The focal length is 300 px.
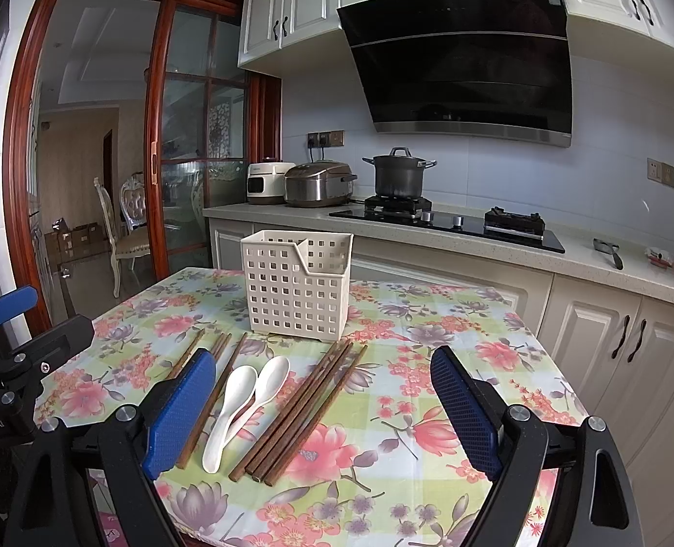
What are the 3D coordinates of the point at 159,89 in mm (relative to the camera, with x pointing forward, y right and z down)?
(1114, -891, -941)

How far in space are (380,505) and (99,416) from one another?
0.313m

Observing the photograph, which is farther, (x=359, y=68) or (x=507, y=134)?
(x=359, y=68)

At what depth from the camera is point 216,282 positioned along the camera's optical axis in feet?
2.144

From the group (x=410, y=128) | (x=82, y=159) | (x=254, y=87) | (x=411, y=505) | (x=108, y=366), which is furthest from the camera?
(x=82, y=159)

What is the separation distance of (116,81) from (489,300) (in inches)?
218.81

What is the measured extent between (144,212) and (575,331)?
12.819 ft

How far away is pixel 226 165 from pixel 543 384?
1854mm

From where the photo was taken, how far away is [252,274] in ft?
1.380

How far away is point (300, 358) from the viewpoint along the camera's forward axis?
39.5 centimetres

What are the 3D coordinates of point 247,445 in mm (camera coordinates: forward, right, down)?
(246, -84, 166)

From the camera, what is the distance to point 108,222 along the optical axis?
2.013 meters

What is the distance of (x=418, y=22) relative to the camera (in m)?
0.815

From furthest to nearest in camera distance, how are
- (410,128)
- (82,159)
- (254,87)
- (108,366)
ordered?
(82,159) → (254,87) → (410,128) → (108,366)

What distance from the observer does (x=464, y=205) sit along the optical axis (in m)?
1.261

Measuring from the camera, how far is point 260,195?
1468 mm

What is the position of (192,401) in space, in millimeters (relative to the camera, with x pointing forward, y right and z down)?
(89, -50, 45)

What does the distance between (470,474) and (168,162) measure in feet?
5.600

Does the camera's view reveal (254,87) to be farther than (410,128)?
Yes

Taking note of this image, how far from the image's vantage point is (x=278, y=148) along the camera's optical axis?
5.865 feet

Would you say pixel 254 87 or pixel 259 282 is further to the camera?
pixel 254 87

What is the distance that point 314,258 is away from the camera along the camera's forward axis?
0.474 m

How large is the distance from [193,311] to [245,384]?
26.0cm
